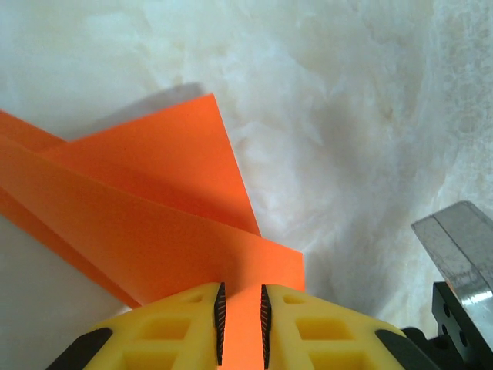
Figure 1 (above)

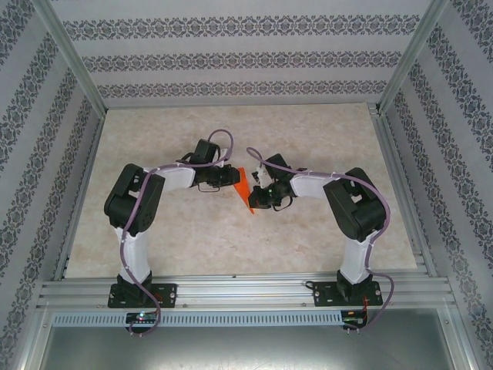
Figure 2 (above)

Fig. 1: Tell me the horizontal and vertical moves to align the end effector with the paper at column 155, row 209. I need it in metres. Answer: Left by 0.026 m, up by 0.028 m.
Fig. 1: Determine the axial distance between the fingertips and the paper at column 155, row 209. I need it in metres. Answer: 0.007 m.
